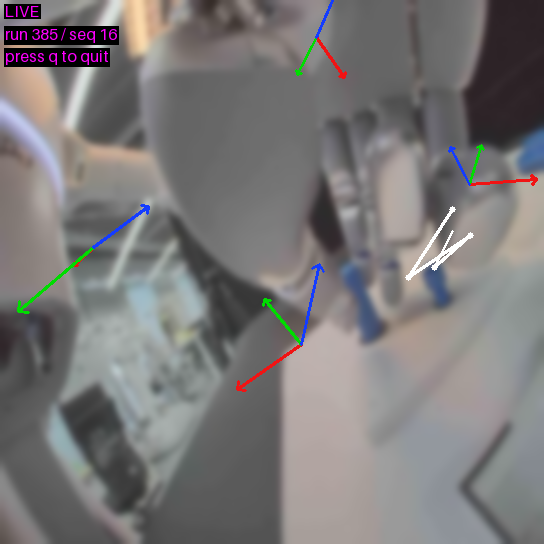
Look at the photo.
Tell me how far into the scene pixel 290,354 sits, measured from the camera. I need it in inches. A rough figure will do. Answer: 9
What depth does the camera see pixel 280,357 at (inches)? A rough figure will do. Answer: 10
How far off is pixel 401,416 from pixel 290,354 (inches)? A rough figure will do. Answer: 7
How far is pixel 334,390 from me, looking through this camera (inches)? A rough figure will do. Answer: 5
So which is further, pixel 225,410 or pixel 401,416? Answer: pixel 225,410
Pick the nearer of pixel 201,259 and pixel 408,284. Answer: pixel 408,284
